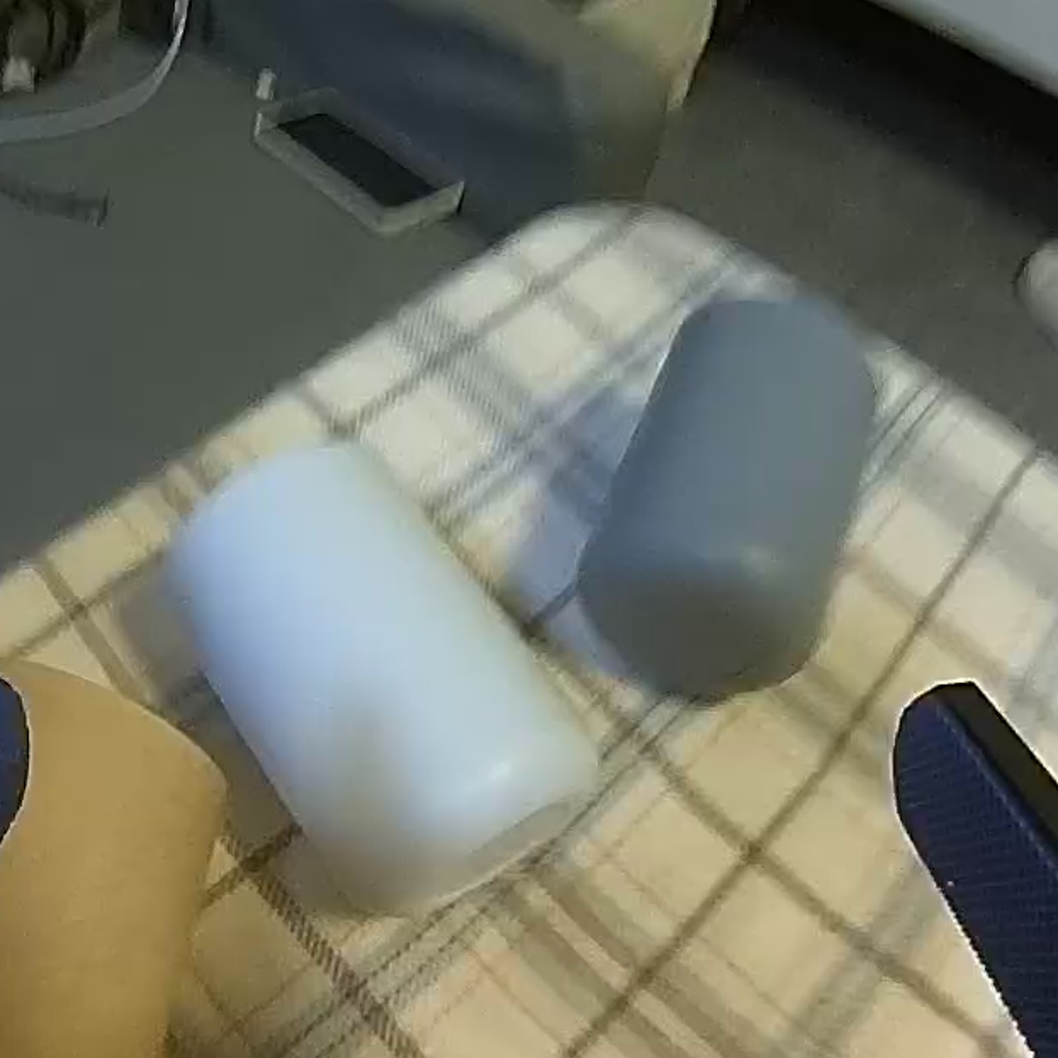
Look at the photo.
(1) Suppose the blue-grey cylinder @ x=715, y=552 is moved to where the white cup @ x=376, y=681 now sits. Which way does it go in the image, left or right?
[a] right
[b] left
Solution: b
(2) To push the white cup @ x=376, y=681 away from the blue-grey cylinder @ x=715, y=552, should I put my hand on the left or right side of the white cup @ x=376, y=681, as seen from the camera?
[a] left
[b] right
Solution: b
